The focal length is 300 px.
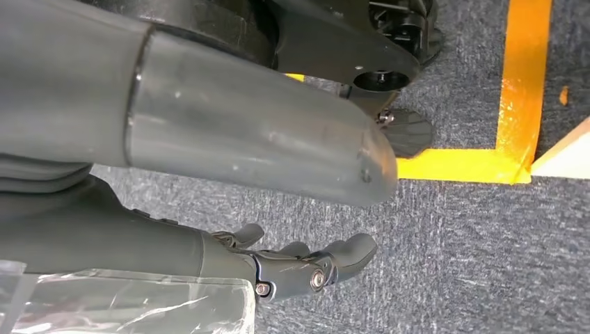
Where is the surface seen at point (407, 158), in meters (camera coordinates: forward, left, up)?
(0.612, -0.232, 0.026)

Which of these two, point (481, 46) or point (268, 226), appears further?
point (268, 226)

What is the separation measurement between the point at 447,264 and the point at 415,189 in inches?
5.96

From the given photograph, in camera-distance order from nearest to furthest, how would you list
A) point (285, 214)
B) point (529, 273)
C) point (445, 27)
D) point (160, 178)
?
point (529, 273), point (445, 27), point (285, 214), point (160, 178)

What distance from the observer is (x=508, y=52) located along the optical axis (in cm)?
54.9

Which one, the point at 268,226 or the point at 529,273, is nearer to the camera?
the point at 529,273

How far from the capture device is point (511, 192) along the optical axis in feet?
1.721

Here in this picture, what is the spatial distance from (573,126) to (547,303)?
293 mm

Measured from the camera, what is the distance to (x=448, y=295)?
0.556 m

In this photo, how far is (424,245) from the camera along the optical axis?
586mm

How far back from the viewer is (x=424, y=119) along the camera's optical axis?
0.602m

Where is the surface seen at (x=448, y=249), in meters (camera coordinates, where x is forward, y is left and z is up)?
(0.564, -0.293, -0.149)

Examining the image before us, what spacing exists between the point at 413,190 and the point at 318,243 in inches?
9.61

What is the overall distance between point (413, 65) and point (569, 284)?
496 mm

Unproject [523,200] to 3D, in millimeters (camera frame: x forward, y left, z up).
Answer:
(515, -398, -52)

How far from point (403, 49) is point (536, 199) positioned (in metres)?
0.453

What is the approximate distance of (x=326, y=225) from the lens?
69.1 centimetres

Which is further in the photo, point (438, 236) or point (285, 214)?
point (285, 214)

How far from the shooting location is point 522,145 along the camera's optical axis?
522 mm

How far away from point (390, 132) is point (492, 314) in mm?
376

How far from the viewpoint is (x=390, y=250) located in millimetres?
617

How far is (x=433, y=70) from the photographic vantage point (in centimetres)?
61.2

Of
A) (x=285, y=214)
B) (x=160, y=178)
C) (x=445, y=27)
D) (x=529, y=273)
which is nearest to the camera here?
(x=529, y=273)
